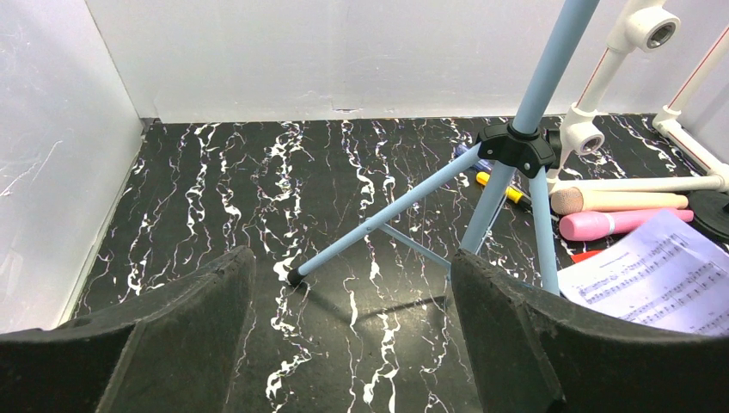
the tripod leg near (x=469, y=158) left/right from fingers ... 100 millimetres to the right
the tripod leg near (x=469, y=158) forward separation from the fingertips along the gripper's pointing direction ... 160 millimetres
